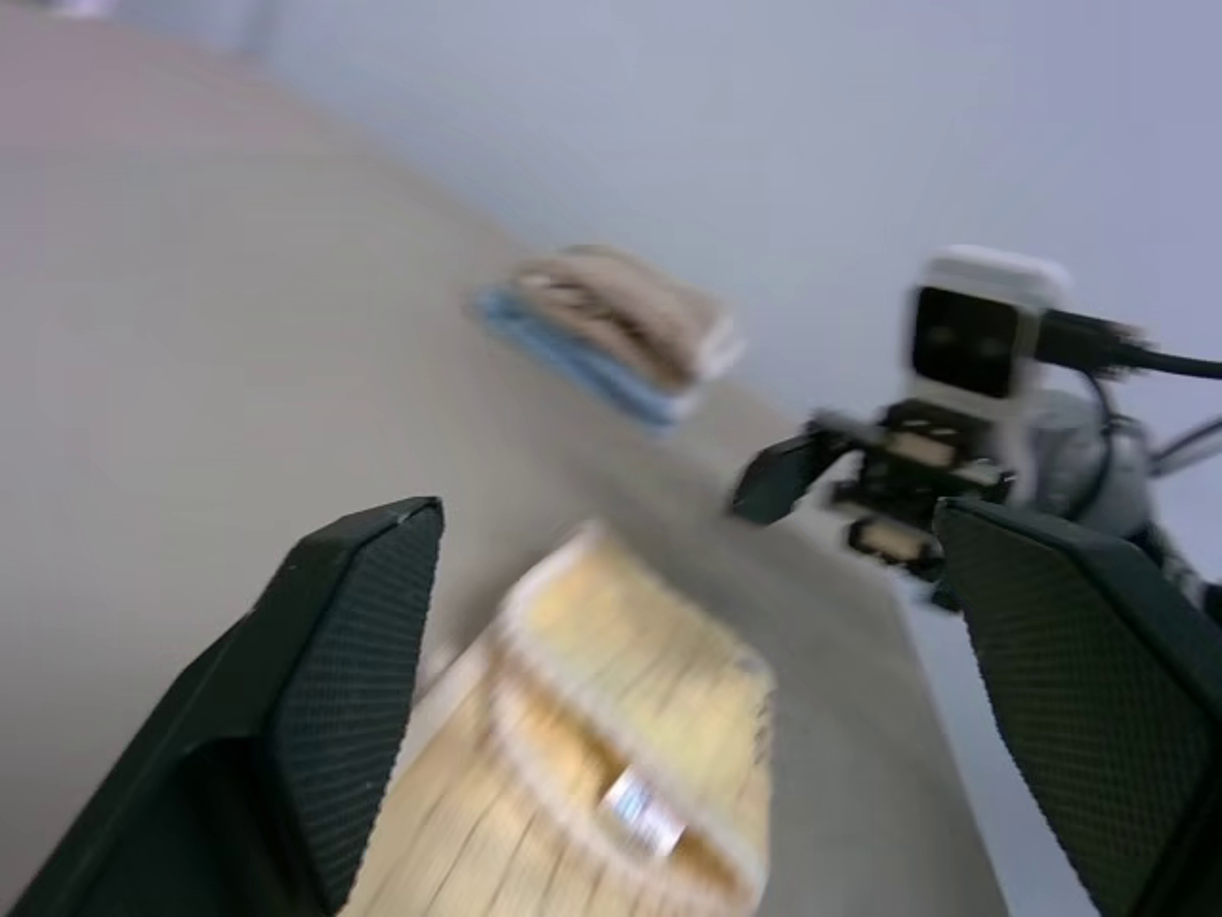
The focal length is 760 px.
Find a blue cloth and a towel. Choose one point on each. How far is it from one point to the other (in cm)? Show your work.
Blue cloth: at (579, 362), depth ≈ 49.0 cm
Towel: at (655, 323), depth ≈ 46.5 cm
Offset in the image plane ≈ 5.2 cm
Depth offset = 49.0 - 46.5 = 2.5 cm
Distance = √(offset in the image plane² + depth offset²) = √(5.2² + 2.5²) = 5.8 cm
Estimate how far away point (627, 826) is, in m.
0.202
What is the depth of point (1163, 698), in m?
0.062
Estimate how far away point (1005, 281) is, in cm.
23.3
